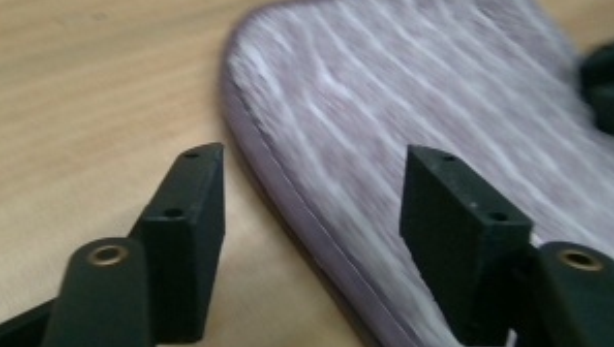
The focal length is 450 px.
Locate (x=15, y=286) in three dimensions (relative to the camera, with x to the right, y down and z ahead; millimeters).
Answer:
(-70, 27, 103)

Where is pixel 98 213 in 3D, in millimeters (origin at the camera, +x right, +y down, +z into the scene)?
(-56, 11, 117)

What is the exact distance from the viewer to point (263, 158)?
0.130 metres

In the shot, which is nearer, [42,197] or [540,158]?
[42,197]

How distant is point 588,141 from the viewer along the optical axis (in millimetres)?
164

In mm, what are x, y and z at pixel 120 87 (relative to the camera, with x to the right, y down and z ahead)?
(-62, -28, 143)

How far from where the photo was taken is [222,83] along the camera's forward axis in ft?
0.488

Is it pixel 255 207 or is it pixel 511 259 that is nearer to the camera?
pixel 511 259

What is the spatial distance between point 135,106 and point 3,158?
4.1cm

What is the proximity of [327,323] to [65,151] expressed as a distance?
0.289 ft

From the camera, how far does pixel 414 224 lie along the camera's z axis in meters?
0.096

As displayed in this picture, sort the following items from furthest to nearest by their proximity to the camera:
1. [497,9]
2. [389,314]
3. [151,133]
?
1. [497,9]
2. [151,133]
3. [389,314]

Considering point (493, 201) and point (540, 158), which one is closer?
point (493, 201)

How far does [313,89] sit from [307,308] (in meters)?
0.071

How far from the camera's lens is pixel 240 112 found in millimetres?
139

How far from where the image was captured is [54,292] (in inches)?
4.11

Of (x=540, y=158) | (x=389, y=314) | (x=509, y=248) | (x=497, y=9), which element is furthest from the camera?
(x=497, y=9)

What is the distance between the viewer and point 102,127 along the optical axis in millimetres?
133

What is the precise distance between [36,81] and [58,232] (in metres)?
0.056

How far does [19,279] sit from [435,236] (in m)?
0.096

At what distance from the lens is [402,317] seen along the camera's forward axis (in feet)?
0.374

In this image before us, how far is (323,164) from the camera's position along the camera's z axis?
0.133 metres

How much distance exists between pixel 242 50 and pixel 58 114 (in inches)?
2.49
